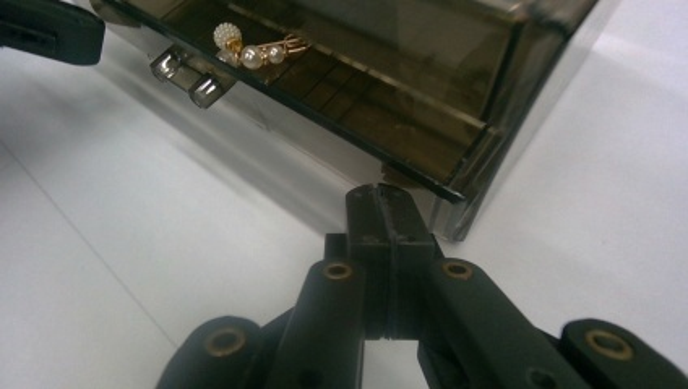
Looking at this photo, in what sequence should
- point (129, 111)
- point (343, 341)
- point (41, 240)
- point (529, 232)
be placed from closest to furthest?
1. point (343, 341)
2. point (529, 232)
3. point (41, 240)
4. point (129, 111)

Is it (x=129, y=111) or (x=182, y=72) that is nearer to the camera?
(x=182, y=72)

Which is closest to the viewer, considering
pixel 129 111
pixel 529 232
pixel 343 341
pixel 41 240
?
pixel 343 341

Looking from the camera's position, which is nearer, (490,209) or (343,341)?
(343,341)

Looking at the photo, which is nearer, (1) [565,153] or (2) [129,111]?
(1) [565,153]

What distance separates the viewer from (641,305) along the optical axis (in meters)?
0.128

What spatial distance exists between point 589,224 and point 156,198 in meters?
0.197

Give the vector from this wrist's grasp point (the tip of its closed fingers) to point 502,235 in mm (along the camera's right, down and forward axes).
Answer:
(57, 11, 33)

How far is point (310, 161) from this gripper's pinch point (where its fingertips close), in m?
0.071

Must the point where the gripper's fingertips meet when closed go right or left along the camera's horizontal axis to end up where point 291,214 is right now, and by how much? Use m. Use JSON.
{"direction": "left", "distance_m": 0.033}

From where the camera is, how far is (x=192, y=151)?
18.6cm

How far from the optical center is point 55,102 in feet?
0.709

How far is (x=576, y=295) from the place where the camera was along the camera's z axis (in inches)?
5.21

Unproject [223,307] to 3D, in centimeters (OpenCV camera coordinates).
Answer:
(-5.0, 4.7, 14.7)

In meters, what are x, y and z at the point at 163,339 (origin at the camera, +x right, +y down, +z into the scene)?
(-0.074, 0.060, 0.144)

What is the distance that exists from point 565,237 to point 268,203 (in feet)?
0.421

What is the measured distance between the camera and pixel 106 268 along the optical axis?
6.37 inches

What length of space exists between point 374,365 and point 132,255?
120 mm

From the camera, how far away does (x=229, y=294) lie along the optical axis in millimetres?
149

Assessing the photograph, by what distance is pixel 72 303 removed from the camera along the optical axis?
0.512ft

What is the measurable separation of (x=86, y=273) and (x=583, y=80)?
0.842ft

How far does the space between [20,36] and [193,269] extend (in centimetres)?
13.0

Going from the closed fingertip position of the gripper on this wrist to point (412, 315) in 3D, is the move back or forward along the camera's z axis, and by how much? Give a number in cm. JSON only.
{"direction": "back", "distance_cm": 3.6}

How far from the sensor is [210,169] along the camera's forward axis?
0.588 ft

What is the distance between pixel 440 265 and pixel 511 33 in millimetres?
48

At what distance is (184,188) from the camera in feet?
0.579

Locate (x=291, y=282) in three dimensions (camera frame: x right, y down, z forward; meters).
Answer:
(-0.022, 0.037, 0.148)
